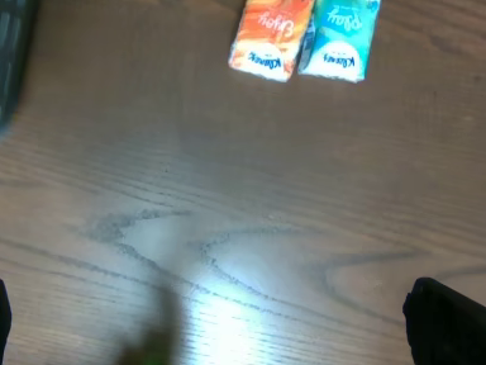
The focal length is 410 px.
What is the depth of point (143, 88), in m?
0.379
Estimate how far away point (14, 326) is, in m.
0.417
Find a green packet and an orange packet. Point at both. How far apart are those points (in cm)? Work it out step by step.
Green packet: pixel (339, 36), depth ≈ 32.8 cm
Orange packet: pixel (274, 22), depth ≈ 33.5 cm
Offset in the image plane ≈ 5.3 cm
Depth offset = 33.5 − 32.8 = 0.7 cm
Straight-line distance = √(offset in the image plane² + depth offset²) = √(5.3² + 0.7²) = 5.3 cm
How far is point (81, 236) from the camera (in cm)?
40.1
